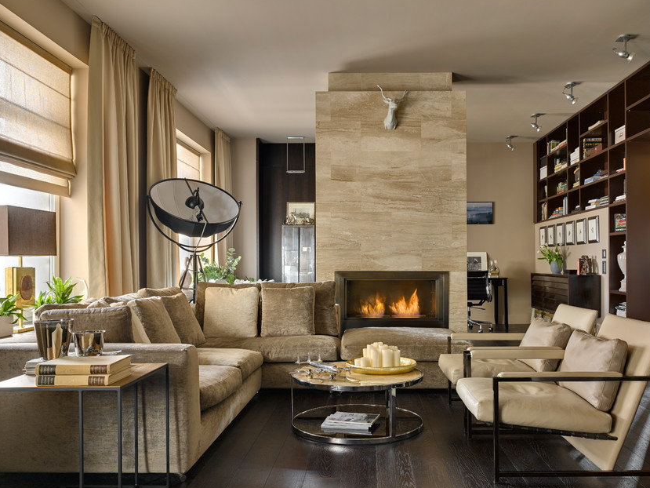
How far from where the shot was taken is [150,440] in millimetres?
2760

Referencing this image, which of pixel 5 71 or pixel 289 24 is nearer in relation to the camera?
pixel 5 71

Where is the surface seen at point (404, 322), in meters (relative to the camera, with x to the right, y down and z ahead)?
(0.77, 0.77, 5.96)

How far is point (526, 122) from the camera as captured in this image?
27.8 ft

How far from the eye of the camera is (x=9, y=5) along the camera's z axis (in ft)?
12.4

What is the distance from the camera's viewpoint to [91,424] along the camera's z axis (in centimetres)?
277

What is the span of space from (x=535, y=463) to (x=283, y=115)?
19.4 feet

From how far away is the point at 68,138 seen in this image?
4721 mm

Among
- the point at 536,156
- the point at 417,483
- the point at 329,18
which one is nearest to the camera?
the point at 417,483

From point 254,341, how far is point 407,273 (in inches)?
73.9

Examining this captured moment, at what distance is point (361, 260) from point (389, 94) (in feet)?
5.42

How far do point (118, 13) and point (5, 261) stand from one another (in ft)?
6.83

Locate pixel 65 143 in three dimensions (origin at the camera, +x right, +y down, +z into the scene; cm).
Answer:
(-200, -78, 467)

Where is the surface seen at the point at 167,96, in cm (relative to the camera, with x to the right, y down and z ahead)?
(-168, -157, 650)

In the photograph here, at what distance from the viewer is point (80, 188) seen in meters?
4.76

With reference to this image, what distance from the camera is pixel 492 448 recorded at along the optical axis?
3.35 meters

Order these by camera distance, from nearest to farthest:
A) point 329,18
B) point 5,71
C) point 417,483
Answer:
1. point 417,483
2. point 5,71
3. point 329,18

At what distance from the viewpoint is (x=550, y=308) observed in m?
8.58

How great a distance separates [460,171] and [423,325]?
1.55 meters

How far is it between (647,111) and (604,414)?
187 inches

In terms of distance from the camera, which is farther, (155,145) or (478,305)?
(478,305)

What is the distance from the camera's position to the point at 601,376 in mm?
2785

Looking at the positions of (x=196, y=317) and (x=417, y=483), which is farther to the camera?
(x=196, y=317)
